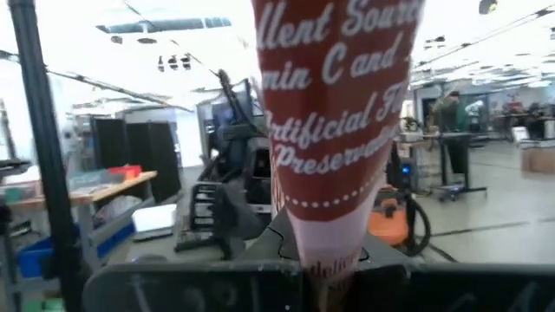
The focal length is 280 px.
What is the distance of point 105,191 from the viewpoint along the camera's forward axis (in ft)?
7.836

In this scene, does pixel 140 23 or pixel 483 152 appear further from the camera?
pixel 483 152

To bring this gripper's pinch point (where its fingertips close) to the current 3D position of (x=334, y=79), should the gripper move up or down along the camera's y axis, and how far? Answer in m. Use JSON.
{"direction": "up", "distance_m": 0.032}

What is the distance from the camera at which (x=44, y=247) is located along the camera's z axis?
2.451 metres

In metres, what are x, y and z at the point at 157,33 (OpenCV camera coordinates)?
(-2.152, -2.150, 4.873)

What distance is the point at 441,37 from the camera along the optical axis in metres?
5.299

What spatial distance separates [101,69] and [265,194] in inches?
220.68

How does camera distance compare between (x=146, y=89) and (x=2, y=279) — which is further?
(x=146, y=89)

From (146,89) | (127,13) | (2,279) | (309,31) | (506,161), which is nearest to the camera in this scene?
(309,31)

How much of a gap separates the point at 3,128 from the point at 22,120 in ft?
0.734

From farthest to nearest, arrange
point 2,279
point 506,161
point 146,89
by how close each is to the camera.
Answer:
1. point 506,161
2. point 146,89
3. point 2,279

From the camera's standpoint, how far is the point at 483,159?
19.469 feet

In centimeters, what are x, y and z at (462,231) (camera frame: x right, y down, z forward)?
(209.4, 86.4, 323.3)

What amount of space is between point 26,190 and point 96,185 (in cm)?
51.8

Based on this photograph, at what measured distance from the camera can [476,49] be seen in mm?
5307

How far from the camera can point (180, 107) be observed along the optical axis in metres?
5.070

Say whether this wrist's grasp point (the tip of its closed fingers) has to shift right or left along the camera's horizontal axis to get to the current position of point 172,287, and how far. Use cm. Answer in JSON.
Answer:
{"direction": "left", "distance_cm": 2.4}

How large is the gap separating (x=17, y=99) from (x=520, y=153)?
8.447 m

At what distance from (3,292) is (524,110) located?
7865 millimetres

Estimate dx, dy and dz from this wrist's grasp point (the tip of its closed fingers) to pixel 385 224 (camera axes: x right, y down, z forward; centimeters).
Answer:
(108.8, 68.8, 285.9)

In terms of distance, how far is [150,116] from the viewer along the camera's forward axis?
4.947m

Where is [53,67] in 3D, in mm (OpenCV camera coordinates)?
(-3544, -1398, 4347)

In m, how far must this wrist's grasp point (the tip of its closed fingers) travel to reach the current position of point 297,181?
0.054

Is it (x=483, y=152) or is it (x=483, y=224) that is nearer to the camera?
(x=483, y=224)

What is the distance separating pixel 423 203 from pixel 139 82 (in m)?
5.170

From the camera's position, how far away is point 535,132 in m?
5.492

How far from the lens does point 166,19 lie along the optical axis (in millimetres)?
4536
